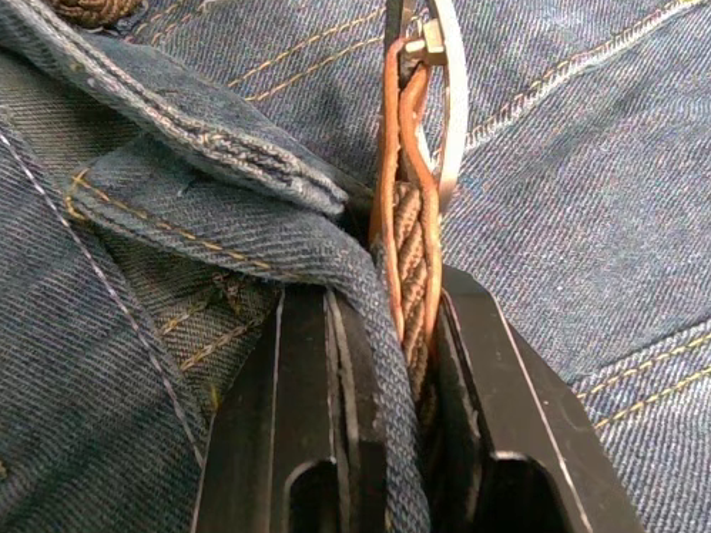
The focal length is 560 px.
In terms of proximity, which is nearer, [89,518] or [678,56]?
[89,518]

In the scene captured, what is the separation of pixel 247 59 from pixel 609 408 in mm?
101

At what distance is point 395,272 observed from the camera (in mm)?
76

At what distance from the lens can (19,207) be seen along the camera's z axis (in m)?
0.097

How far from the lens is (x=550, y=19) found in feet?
0.442

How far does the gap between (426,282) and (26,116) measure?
82mm

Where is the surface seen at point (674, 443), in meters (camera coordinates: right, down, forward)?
(0.052, 0.029, 0.094)

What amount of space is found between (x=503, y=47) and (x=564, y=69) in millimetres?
15

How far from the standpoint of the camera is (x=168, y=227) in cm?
8.1

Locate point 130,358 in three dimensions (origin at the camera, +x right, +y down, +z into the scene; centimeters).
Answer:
(-3.6, 1.5, 8.9)

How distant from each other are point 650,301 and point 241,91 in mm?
93

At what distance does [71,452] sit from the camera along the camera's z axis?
8.6 centimetres

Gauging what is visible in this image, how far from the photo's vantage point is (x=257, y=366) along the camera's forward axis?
2.62 inches

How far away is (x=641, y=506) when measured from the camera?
0.289ft

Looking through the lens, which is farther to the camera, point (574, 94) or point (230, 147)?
point (574, 94)

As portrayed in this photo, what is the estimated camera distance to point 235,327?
9.3cm

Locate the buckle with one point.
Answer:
(429,74)

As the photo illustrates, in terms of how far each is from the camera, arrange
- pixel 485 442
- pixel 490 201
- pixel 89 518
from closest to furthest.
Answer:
pixel 485 442, pixel 89 518, pixel 490 201
